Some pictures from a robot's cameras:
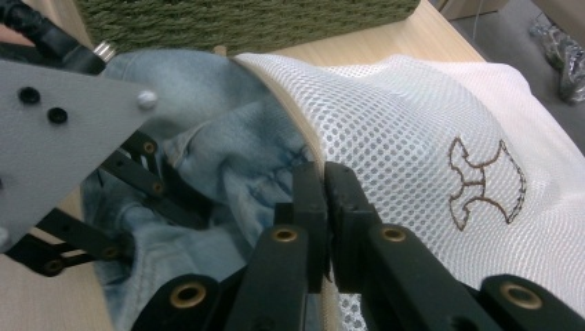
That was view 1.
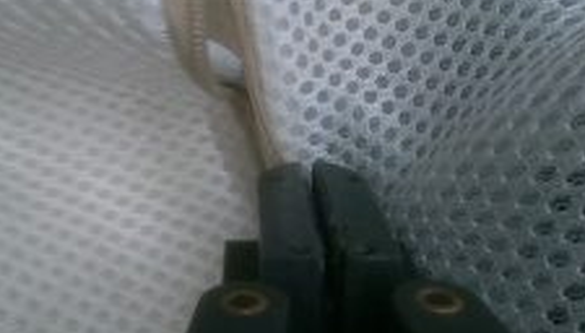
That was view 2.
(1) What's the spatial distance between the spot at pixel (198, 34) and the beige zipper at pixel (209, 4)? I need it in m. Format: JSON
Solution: {"result_m": 0.006}
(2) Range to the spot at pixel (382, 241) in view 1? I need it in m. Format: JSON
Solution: {"result_m": 0.067}
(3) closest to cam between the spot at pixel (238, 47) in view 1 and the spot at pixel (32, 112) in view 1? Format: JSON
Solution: {"result": "spot at pixel (32, 112) in view 1"}
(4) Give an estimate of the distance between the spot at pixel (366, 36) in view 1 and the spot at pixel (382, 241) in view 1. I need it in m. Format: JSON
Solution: {"result_m": 0.324}
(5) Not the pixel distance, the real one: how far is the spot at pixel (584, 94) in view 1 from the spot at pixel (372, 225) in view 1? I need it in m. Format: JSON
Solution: {"result_m": 1.323}
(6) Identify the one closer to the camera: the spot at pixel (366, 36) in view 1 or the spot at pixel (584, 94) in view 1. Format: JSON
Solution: {"result": "spot at pixel (366, 36) in view 1"}
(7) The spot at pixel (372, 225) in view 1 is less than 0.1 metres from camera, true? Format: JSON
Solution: {"result": true}
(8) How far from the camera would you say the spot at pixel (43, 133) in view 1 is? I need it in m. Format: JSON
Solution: {"result_m": 0.085}
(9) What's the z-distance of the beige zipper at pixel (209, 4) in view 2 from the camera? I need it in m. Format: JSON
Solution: {"result_m": 0.098}
